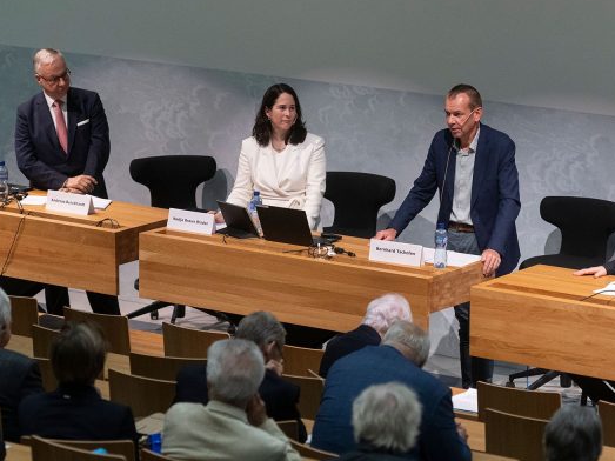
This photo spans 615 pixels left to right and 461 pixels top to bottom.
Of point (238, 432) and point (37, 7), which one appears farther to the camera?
point (37, 7)

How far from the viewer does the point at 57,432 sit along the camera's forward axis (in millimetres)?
7222

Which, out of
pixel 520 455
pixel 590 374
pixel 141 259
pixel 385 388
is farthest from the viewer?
pixel 141 259

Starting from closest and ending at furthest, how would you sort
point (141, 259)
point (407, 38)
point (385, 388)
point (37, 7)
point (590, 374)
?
point (385, 388) < point (590, 374) < point (141, 259) < point (407, 38) < point (37, 7)

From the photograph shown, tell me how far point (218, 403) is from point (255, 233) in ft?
19.3

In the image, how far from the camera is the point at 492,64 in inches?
581

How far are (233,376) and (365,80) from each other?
8.92 meters

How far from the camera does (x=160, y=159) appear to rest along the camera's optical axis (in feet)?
52.6

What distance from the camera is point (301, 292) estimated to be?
11996 mm

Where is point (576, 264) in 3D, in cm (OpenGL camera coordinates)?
(153, -19, -1375)

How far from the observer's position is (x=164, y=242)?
1273cm

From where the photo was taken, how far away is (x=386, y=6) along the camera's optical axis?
15403mm

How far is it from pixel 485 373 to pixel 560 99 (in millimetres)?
2475

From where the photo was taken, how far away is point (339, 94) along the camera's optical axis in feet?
52.2

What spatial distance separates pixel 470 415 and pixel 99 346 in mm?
2590

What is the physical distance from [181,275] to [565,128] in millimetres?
3001

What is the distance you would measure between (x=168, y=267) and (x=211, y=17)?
4400 millimetres

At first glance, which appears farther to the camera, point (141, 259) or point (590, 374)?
point (141, 259)

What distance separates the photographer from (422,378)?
7.35 m

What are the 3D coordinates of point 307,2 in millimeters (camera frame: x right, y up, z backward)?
(0, 1500, -15993)

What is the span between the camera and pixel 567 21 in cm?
1426

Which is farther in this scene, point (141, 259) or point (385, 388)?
point (141, 259)

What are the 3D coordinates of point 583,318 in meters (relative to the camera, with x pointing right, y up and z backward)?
(1.22, -0.39, -10.67)
